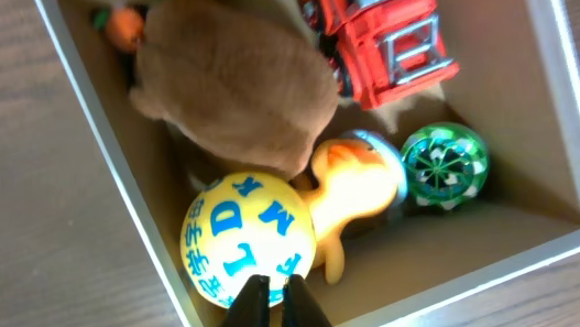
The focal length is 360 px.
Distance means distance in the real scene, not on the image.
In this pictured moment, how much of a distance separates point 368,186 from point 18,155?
0.226 metres

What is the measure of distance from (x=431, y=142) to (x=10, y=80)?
273 mm

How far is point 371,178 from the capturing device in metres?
0.195

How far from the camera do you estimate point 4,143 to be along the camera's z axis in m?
0.224

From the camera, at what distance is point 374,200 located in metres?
0.198

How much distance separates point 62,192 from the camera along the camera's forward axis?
0.233 m

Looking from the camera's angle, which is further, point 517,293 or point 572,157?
point 517,293

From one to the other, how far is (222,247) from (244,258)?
0.010 m

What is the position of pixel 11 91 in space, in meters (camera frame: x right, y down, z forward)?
(-0.181, -0.047, 0.220)

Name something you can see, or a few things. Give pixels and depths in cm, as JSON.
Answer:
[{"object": "green ball", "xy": [447, 165], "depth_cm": 22.7}, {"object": "yellow duck", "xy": [357, 188], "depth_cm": 19.5}, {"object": "brown plush toy", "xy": [234, 78], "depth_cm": 15.3}, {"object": "red toy truck", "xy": [378, 34], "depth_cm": 17.9}]

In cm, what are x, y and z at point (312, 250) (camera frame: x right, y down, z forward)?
(1.0, 4.0, 16.6)

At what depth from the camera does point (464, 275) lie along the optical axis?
0.557 feet

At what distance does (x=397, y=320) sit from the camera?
0.532ft

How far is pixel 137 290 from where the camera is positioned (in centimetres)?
24.7

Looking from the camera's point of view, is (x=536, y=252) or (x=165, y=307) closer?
(x=536, y=252)

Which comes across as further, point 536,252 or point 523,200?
point 523,200

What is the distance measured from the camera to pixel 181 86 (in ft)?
0.506

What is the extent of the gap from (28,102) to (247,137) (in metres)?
0.167
